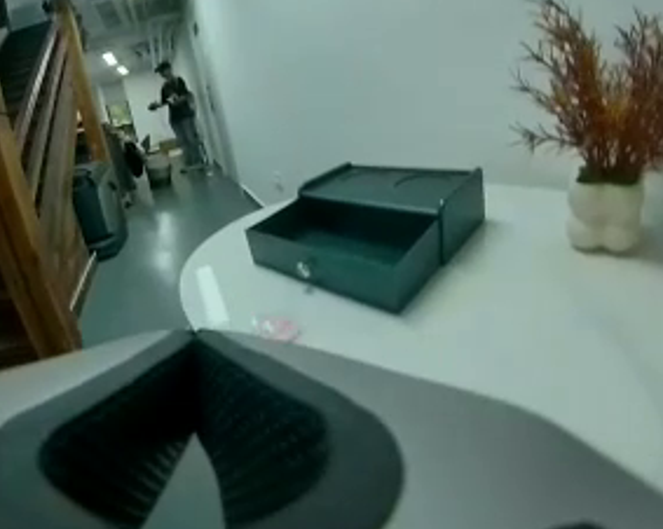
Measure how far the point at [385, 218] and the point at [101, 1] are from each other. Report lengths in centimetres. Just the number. 393.7
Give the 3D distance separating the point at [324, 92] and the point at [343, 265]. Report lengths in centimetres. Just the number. 98.7
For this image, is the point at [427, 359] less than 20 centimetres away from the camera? No.
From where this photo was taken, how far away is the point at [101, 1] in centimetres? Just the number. 238.6
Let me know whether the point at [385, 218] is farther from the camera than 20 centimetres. Yes.
